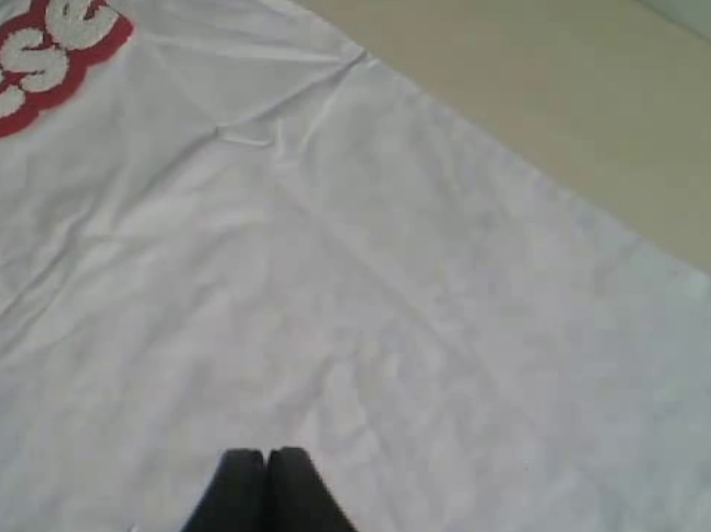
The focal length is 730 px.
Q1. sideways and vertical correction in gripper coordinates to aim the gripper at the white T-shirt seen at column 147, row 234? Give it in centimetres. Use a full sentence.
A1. To line the gripper up with the white T-shirt seen at column 147, row 234 in its own frame, it should move 5.9cm to the left and 2.8cm down.

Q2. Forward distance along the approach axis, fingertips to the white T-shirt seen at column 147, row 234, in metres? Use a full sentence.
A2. Along where the gripper points, the separation between its tips and the white T-shirt seen at column 147, row 234 is 0.273m.

